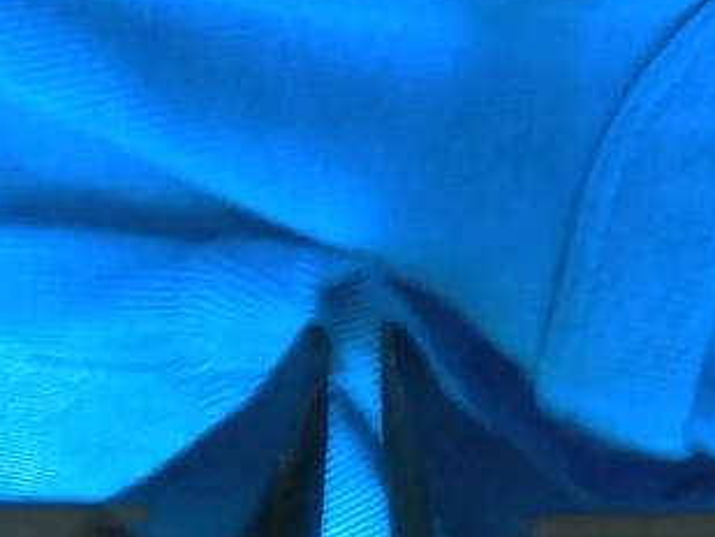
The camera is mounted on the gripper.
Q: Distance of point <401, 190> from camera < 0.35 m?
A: yes
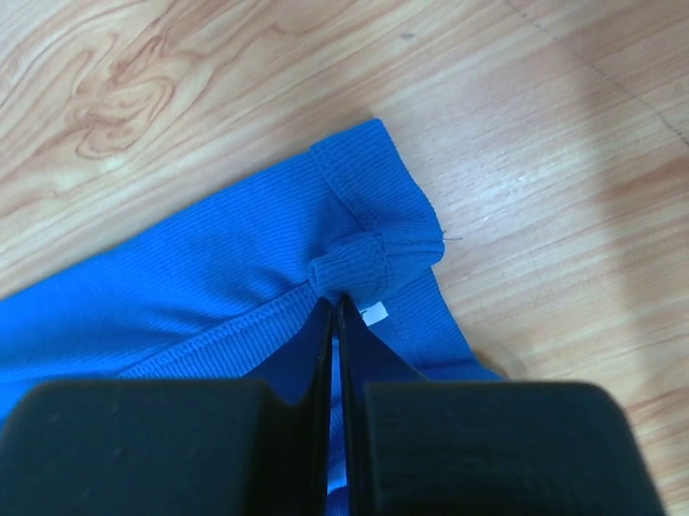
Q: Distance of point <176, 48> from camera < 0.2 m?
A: yes
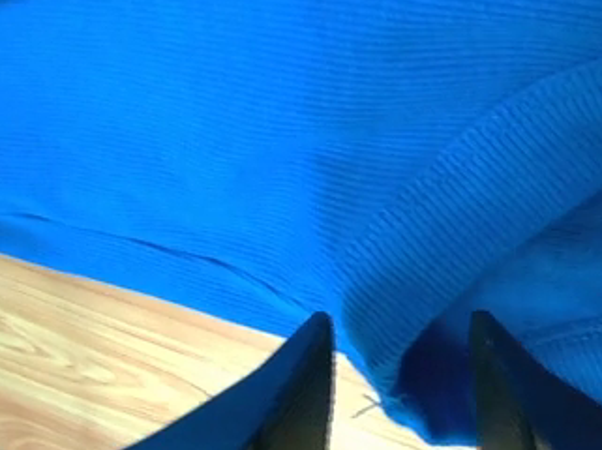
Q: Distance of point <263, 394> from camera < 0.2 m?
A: yes
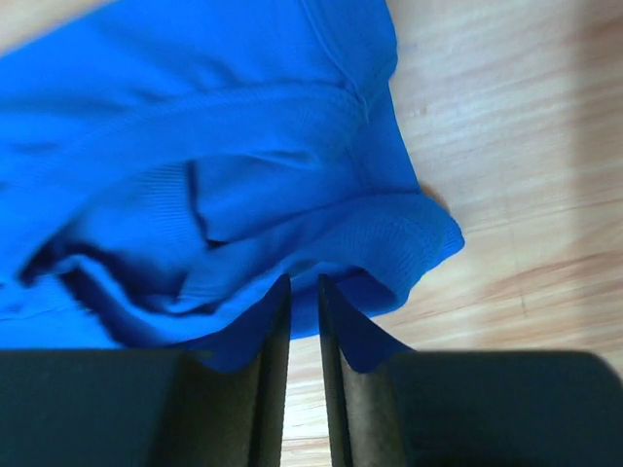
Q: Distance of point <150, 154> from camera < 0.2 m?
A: yes
